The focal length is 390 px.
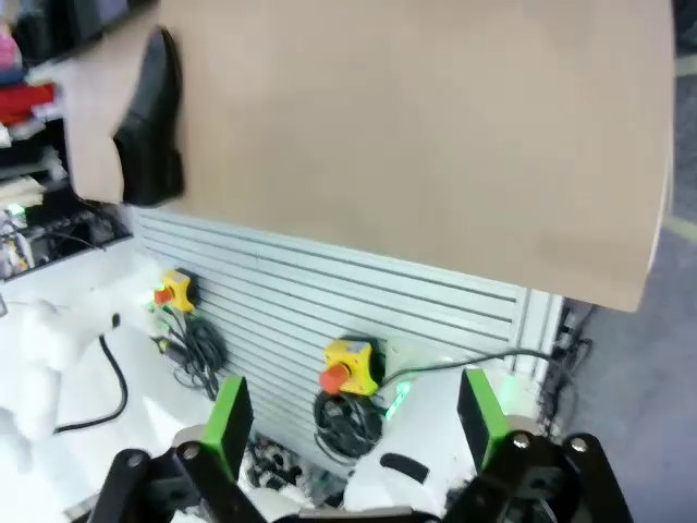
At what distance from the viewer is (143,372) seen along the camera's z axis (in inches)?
46.66

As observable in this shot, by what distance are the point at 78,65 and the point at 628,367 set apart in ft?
6.071

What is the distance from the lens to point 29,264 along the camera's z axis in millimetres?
2251

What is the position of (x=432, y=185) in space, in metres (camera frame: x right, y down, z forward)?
(0.079, -0.079, 0.358)

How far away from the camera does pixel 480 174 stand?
1.078 ft

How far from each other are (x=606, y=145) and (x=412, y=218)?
0.196 meters

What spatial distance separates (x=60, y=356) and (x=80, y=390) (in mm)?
582

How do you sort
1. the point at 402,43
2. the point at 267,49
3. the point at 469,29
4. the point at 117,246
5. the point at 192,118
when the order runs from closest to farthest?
the point at 469,29 < the point at 402,43 < the point at 267,49 < the point at 192,118 < the point at 117,246

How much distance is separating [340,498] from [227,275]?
577 millimetres

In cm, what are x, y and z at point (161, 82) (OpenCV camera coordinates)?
(-26.7, -26.9, 47.8)

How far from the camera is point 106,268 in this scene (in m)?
1.155

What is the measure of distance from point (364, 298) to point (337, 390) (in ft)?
0.497

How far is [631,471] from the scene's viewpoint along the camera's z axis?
1.155 meters

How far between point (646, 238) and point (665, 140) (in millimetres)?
84

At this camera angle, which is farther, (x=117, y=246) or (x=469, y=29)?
(x=117, y=246)

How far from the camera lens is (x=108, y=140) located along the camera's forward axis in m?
0.688

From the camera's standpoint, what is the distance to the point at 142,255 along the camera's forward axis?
102.5cm

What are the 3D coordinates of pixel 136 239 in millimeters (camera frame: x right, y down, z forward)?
(-606, -88, 1019)

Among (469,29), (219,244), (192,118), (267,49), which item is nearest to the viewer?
(469,29)

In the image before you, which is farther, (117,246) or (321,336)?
(117,246)

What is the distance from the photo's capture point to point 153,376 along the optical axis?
3.895 feet

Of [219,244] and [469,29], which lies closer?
[469,29]

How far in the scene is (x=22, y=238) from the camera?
7.368 ft
